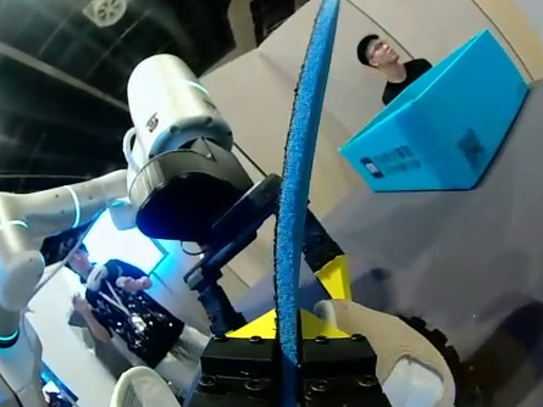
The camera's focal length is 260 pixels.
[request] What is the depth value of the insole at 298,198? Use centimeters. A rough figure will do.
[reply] 8
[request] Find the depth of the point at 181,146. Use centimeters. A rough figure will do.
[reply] 22
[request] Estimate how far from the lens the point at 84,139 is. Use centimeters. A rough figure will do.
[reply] 391
